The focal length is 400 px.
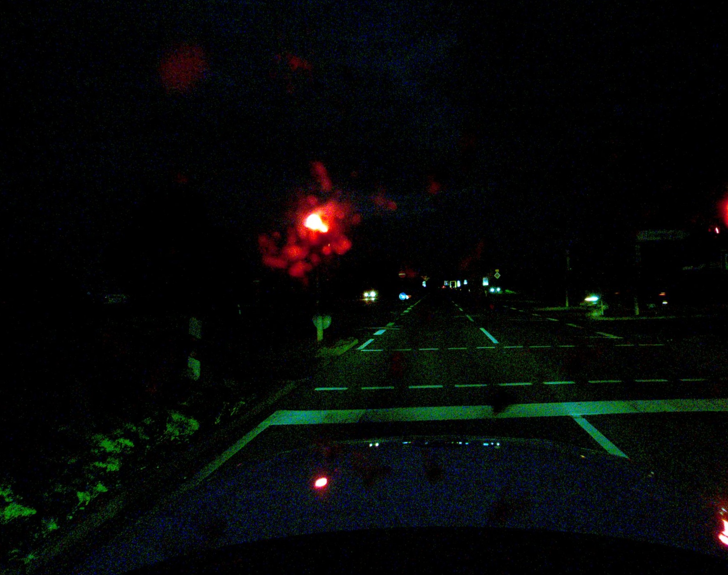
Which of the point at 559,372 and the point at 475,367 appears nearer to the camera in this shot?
the point at 559,372

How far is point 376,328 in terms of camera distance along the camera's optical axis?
1533cm

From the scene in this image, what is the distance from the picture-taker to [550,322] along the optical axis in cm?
1536

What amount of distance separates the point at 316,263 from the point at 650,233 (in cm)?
1459

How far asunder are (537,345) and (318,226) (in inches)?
254

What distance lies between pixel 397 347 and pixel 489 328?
16.1 feet

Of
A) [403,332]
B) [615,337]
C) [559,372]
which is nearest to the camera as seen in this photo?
[559,372]

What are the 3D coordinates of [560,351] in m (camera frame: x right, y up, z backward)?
(4.47, -1.45, -8.55)

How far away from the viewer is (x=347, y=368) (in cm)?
774

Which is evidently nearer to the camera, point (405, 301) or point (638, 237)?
point (638, 237)

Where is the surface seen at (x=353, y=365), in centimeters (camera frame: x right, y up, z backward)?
(-18, -154, -808)

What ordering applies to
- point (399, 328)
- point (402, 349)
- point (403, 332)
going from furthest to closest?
1. point (399, 328)
2. point (403, 332)
3. point (402, 349)

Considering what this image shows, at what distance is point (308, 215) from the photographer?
10972 mm

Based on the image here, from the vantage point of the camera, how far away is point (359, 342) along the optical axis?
37.3 feet

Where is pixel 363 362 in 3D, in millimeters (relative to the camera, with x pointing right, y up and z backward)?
(6, -1535, -8351)

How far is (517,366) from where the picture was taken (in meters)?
7.04

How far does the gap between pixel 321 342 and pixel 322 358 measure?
182cm

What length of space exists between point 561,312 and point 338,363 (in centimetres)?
1650

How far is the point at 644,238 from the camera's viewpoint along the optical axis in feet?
51.8

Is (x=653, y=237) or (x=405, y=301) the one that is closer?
(x=653, y=237)

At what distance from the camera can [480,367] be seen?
7238mm

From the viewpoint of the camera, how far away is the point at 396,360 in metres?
8.30

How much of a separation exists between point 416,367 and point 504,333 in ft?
18.7
